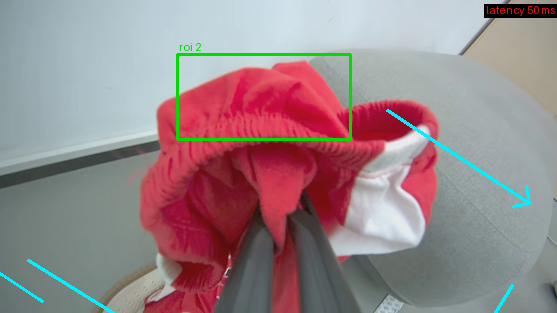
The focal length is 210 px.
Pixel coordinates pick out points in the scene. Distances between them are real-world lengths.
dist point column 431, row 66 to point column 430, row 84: 11 centimeters
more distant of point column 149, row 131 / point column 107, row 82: Point column 149, row 131
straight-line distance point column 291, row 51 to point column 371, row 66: 23 centimeters
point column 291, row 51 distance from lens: 56 centimeters
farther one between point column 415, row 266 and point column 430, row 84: Point column 430, row 84
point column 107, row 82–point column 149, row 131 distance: 15 centimeters
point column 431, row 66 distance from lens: 49 centimeters
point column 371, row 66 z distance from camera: 43 centimeters
